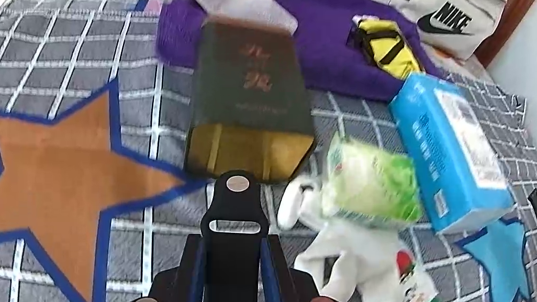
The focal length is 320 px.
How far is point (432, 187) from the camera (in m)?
0.257
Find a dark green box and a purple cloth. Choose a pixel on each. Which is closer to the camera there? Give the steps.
Dark green box: at (250, 116), depth ≈ 18.9 cm
Purple cloth: at (325, 10), depth ≈ 41.8 cm
Comparison: 18.9 < 41.8
Closer: dark green box
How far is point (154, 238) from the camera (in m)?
0.195
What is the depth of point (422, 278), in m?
0.209
